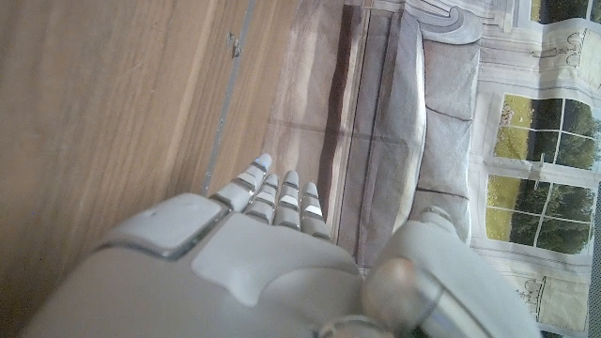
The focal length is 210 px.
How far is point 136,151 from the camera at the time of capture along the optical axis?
0.139m

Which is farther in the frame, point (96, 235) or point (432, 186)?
point (432, 186)

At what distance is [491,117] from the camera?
0.534 metres

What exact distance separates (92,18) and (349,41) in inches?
21.11

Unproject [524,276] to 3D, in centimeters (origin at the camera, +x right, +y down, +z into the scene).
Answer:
(55.8, 23.5, 53.0)

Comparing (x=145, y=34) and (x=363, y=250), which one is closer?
(x=145, y=34)

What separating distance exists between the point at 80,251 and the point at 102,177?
0.127 feet

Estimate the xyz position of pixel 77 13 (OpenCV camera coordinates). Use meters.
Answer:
(-0.098, -0.065, 0.090)

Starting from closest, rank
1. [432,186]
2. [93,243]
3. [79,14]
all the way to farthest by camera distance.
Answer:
[79,14], [93,243], [432,186]

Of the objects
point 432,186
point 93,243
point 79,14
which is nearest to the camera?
point 79,14

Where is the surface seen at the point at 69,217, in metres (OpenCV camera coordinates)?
(-0.120, 0.019, 0.106)

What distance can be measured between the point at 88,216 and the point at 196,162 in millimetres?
110

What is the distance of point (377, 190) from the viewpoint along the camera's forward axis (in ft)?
1.689

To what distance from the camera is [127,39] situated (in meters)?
0.115

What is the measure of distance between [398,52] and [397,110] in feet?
0.430

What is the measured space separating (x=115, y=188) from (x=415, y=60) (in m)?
0.615

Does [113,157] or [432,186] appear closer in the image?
[113,157]

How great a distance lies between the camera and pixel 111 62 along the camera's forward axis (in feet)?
0.358

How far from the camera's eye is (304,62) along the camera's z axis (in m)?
0.535

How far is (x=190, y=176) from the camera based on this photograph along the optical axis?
214 millimetres

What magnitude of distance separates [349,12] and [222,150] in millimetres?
480

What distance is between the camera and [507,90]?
0.531 m

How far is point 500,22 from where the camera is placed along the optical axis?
54.8cm
